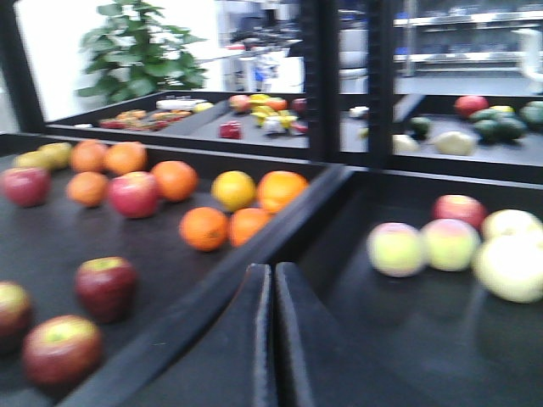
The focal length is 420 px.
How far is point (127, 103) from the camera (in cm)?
182.0
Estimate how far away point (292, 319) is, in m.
0.087
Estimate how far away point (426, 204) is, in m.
0.802
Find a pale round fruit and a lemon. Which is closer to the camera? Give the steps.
Pale round fruit: at (507, 262), depth: about 52.4 cm
Lemon: at (232, 188), depth: about 81.4 cm
Depths: 52.4 < 81.4
Closer: pale round fruit
